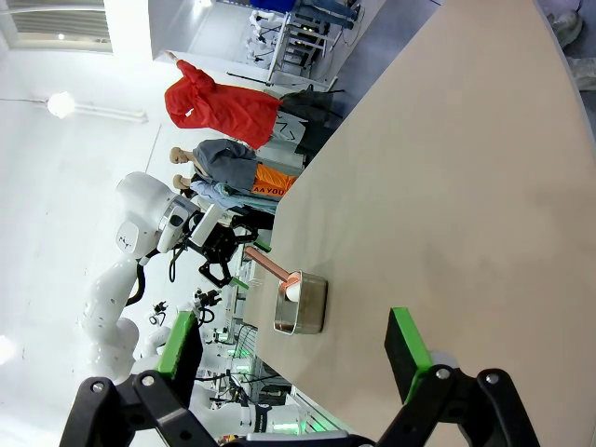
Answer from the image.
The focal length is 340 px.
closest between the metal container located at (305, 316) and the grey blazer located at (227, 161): metal container
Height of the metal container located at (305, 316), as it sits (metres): 0.058
